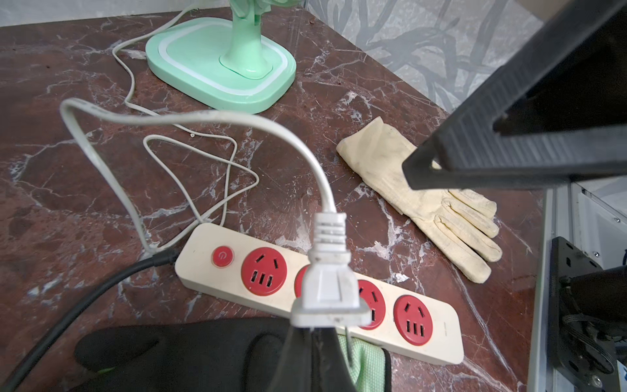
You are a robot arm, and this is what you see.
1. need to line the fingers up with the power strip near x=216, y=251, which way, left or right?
Left
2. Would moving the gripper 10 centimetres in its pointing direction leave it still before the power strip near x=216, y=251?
No
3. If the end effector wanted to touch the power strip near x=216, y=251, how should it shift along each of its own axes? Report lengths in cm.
7.7 centimetres to the left / 3.1 centimetres down / 7.8 centimetres forward
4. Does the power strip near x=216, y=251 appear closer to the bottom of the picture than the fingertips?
No
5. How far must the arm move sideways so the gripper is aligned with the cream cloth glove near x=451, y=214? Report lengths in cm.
19.2 centimetres to the right
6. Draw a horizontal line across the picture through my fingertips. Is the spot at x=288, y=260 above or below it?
Above
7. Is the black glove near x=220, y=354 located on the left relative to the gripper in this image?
Yes
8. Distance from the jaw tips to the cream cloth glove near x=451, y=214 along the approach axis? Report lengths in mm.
197 millimetres
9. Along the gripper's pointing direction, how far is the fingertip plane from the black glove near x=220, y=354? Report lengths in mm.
31 millimetres
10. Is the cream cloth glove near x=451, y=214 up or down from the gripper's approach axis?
Down
